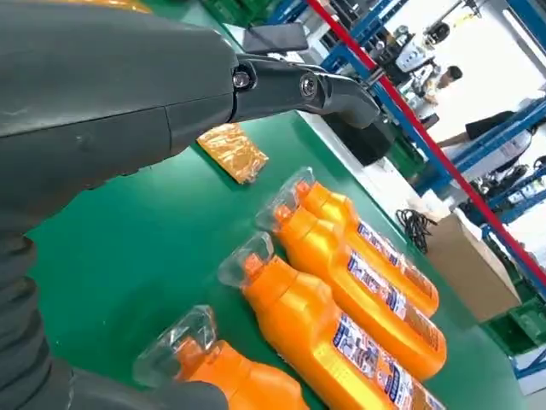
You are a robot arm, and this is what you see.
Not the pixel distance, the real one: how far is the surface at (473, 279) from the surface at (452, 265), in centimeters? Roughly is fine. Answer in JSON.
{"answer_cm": 6}
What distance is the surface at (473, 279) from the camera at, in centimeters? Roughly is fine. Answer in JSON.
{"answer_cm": 83}
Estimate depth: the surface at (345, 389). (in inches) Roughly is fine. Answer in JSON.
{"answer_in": 12}
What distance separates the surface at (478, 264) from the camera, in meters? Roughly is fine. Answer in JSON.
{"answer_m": 0.82}
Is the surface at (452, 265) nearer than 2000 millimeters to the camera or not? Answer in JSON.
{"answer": true}
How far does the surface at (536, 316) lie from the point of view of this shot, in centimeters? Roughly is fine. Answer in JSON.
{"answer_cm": 221}
